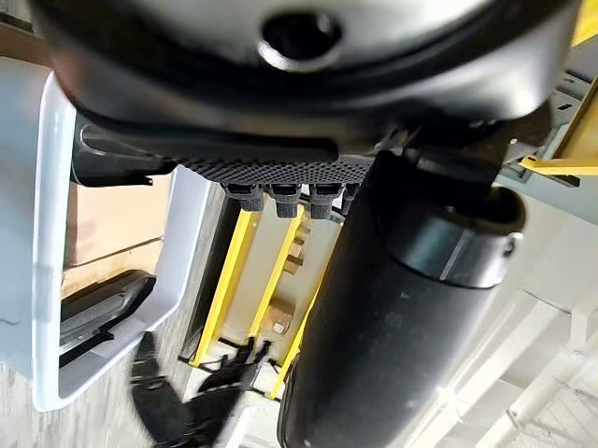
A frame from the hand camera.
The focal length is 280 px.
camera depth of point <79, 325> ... 541 mm
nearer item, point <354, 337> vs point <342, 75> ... point <342, 75>
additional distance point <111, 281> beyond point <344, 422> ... 522 mm
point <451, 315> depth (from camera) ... 64 mm
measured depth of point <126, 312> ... 668 mm
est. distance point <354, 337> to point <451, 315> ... 23 mm
